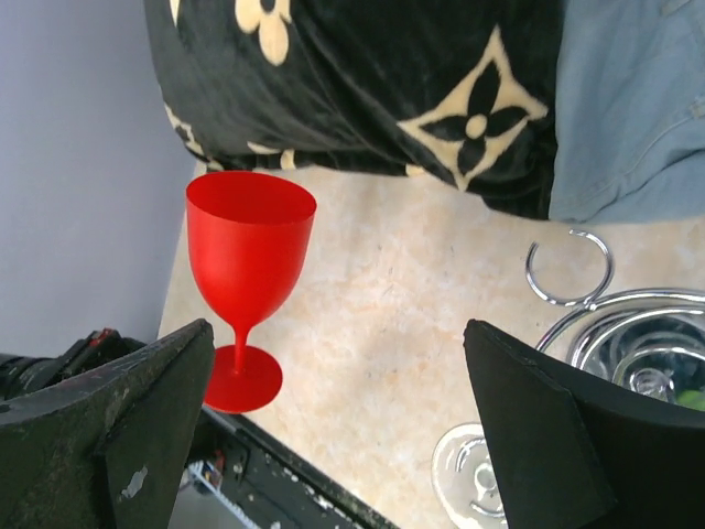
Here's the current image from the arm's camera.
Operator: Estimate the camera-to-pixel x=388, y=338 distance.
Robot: 0.58 metres
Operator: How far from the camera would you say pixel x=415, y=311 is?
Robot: 0.56 metres
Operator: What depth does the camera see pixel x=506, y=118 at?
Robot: 0.40 metres
